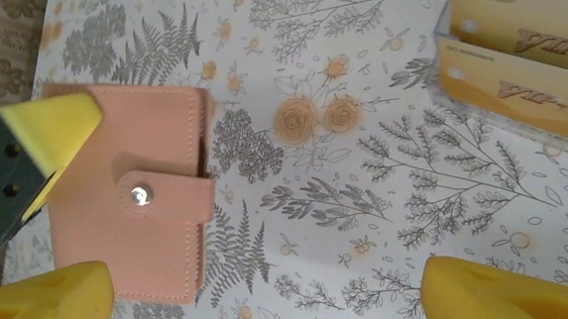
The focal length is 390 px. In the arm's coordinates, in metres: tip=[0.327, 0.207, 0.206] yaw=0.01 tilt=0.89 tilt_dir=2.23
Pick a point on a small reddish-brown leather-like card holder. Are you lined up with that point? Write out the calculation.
Small reddish-brown leather-like card holder: pixel (127, 201)
Spot straight below the gripper: (445, 242)
Gap right in the picture ≈ -0.099 m
Gap up in the picture ≈ 0.023 m
Picture right, in the arm's axes = (cos(yaw), sin(yaw)) = (cos(0.01), sin(0.01)) = (1.000, 0.010)
Picture up, in the arm's axes = (-sin(yaw), cos(yaw)) = (-0.010, 1.000)
Move = gap right · picture right + gap up · picture up = -0.099 · (1.000, 0.010) + 0.023 · (-0.010, 1.000) = (-0.099, 0.022) m
Target = tip + move = (0.327, 0.207) + (-0.099, 0.022) = (0.228, 0.229) m
Length of the move = √((-0.099)² + 0.022²) = 0.101 m
Lined up (within 0.02 m)? 0.101 ≥ 0.02, so no
